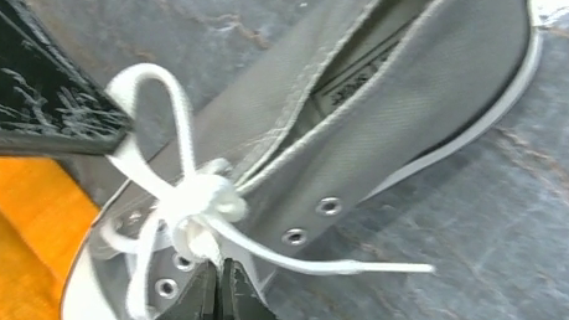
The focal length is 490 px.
Align with the grey sneaker at pixel <415, 55>: left or right?
A) left
B) right
B)
The knot at pixel <203, 196>, left or right of the fingertips, and how much? In metres, please.
0.005 m to the left
The grey sneaker at pixel <415, 55> — how far ahead of the fingertips along the approach axis?
A) 0.028 m
B) 0.014 m
C) 0.054 m
A)
What's the remaining forward stroke to the knot at pixel <203, 196>?
A) 0.013 m
B) 0.027 m
C) 0.055 m
D) 0.113 m
A)
